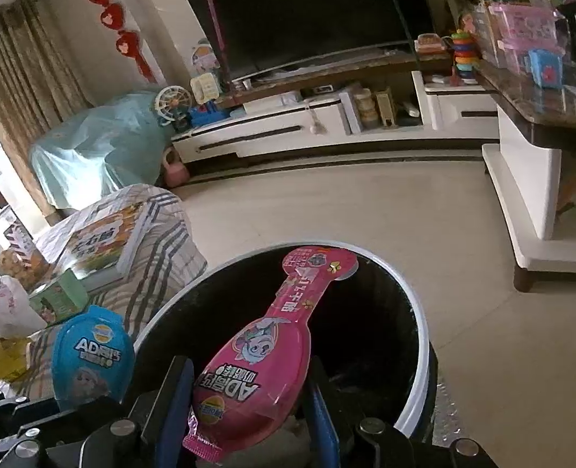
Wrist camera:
Depth comparison of the spot at (445, 109) and the spot at (196, 220): the farther is the spot at (196, 220).
Depth comparison of the spot at (433, 305) and the spot at (474, 94): the farther is the spot at (474, 94).
Depth comparison of the spot at (6, 279) and the spot at (519, 250): the farther is the spot at (519, 250).
Seen from the camera, the spot at (283, 28) lies at a depth of 149.0 centimeters.
